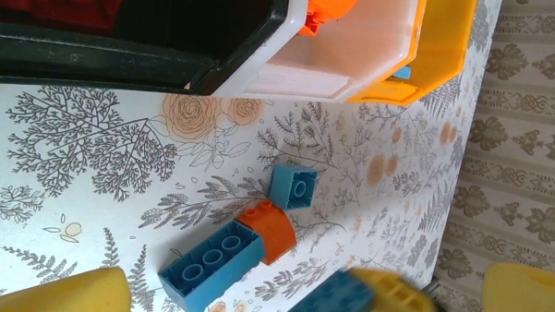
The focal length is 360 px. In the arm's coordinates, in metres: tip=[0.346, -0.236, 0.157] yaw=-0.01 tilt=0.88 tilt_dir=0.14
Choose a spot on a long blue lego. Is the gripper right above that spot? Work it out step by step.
Long blue lego: at (198, 278)
Going straight down, the gripper lands at: (89, 163)
Gap right in the picture ≈ 0.039 m
Gap up in the picture ≈ -0.084 m
Picture right, in the arm's axes = (cos(yaw), sin(yaw)) = (cos(-0.01), sin(-0.01)) = (1.000, -0.010)
Picture up, in the arm's axes = (-sin(yaw), cos(yaw)) = (0.010, 1.000)
Move = gap right × picture right + gap up × picture up = 0.039 × (1.000, -0.010) + (-0.084) × (0.010, 1.000) = (0.038, -0.084) m
New position = tip + move = (0.346, -0.236) + (0.038, -0.084) = (0.384, -0.320) m
Length of the move = √(0.038² + (-0.084)²) = 0.092 m
Lined up (within 0.02 m)? 0.092 ≥ 0.02, so no
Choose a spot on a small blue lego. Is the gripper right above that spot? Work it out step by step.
Small blue lego: at (294, 181)
Going straight down, the gripper lands at: (89, 163)
Gap right in the picture ≈ 0.134 m
Gap up in the picture ≈ -0.053 m
Picture right, in the arm's axes = (cos(yaw), sin(yaw)) = (cos(-0.01), sin(-0.01)) = (1.000, -0.010)
Picture up, in the arm's axes = (-sin(yaw), cos(yaw)) = (0.010, 1.000)
Move = gap right × picture right + gap up × picture up = 0.134 × (1.000, -0.010) + (-0.053) × (0.010, 1.000) = (0.133, -0.054) m
New position = tip + move = (0.346, -0.236) + (0.133, -0.054) = (0.479, -0.290) m
Length of the move = √(0.133² + (-0.054)²) = 0.144 m
Lined up (within 0.02 m)? 0.144 ≥ 0.02, so no
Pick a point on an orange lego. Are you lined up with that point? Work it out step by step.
Orange lego: at (265, 219)
Going straight down, the gripper lands at: (89, 163)
Gap right in the picture ≈ 0.103 m
Gap up in the picture ≈ -0.073 m
Picture right, in the arm's axes = (cos(yaw), sin(yaw)) = (cos(-0.01), sin(-0.01)) = (1.000, -0.010)
Picture up, in the arm's axes = (-sin(yaw), cos(yaw)) = (0.010, 1.000)
Move = gap right × picture right + gap up × picture up = 0.103 × (1.000, -0.010) + (-0.073) × (0.010, 1.000) = (0.102, -0.074) m
New position = tip + move = (0.346, -0.236) + (0.102, -0.074) = (0.448, -0.310) m
Length of the move = √(0.102² + (-0.074)²) = 0.126 m
Lined up (within 0.02 m)? 0.126 ≥ 0.02, so no
